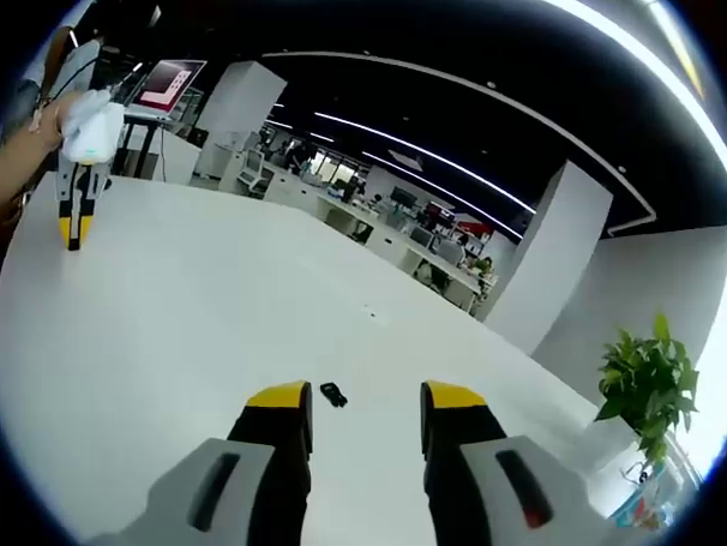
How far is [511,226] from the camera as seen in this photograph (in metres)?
3.715

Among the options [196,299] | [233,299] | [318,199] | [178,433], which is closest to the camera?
[178,433]

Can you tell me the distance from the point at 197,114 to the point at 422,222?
4.673 meters

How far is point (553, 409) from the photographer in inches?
18.05

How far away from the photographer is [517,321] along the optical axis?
6.925ft

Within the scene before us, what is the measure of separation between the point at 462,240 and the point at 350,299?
156.10 inches

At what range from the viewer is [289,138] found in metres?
4.453

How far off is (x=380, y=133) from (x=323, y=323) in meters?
4.547

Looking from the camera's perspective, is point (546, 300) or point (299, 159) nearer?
point (546, 300)

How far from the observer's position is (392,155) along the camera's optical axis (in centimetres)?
402.8

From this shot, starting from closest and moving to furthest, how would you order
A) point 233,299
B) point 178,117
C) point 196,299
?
point 196,299
point 233,299
point 178,117

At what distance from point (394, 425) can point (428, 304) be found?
571 mm

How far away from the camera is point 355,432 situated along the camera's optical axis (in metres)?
0.211

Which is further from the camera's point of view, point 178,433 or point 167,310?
point 167,310

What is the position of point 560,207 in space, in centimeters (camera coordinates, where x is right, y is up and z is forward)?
(190.1, 64.8, 183.3)

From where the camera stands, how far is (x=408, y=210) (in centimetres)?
416.8

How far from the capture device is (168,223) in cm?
37.0

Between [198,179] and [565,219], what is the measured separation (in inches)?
193.60

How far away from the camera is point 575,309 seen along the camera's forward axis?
7.255 ft

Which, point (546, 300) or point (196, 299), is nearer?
point (196, 299)

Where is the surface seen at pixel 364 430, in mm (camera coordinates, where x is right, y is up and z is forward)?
(0, -157, 218)

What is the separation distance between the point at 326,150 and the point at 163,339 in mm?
4725

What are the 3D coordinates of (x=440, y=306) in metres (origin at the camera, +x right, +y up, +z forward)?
(0.263, -0.114, 0.827)
